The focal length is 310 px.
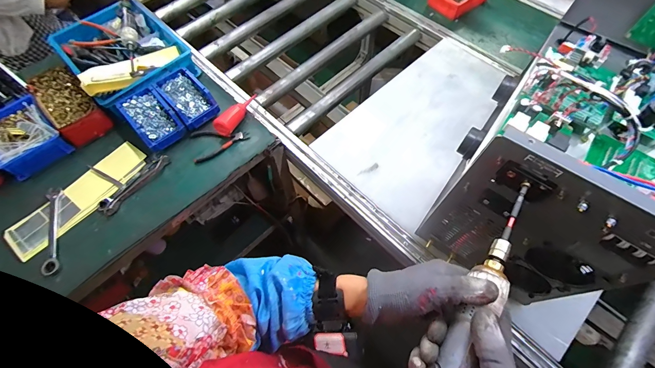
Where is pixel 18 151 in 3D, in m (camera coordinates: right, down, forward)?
(-0.725, -0.077, 0.735)

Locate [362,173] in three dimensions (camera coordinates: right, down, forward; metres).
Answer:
(0.088, -0.027, 0.796)

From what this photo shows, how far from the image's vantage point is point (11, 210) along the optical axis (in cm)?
72.7

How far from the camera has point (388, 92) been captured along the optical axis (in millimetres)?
908

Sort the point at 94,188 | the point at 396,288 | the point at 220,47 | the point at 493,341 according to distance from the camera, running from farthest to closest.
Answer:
1. the point at 220,47
2. the point at 94,188
3. the point at 396,288
4. the point at 493,341

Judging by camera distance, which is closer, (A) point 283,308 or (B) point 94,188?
(A) point 283,308

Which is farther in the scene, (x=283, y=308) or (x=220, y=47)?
(x=220, y=47)

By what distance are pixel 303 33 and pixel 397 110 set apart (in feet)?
1.521

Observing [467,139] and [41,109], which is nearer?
[467,139]

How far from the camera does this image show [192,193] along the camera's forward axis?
29.12 inches

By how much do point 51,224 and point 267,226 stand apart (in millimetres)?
619

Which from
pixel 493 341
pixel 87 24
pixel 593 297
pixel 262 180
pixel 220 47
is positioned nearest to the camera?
pixel 493 341

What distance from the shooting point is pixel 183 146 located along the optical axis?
807mm

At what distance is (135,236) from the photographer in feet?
2.284

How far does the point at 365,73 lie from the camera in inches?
38.73

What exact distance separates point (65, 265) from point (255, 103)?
1.940 feet

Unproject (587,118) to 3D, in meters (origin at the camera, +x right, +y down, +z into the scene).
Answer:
(0.421, -0.106, 0.507)

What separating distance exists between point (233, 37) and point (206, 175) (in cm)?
55.6

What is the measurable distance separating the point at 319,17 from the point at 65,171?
893 millimetres

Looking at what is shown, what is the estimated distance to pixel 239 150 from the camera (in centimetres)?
80.4

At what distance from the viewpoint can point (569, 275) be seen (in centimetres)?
48.0

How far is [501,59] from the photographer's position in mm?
970

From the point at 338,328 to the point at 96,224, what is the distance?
0.641 meters
